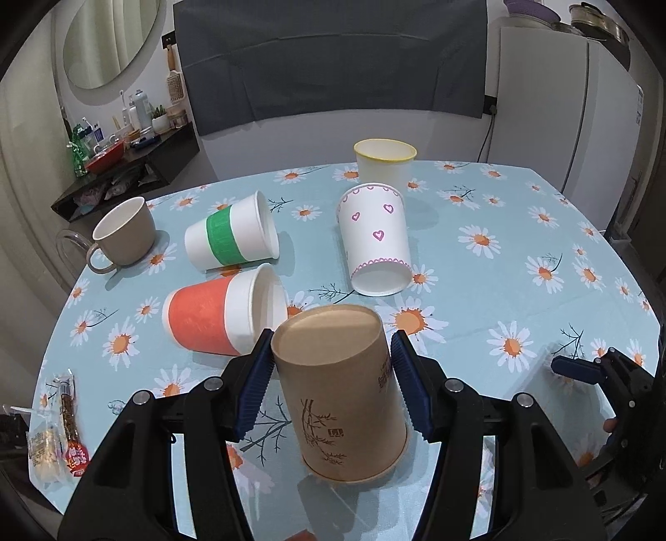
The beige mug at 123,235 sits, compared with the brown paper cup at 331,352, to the left in the photo.
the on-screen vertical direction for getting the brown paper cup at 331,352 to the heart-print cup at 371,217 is up
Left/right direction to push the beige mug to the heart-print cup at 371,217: right.
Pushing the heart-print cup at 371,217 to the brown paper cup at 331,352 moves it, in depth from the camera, closer
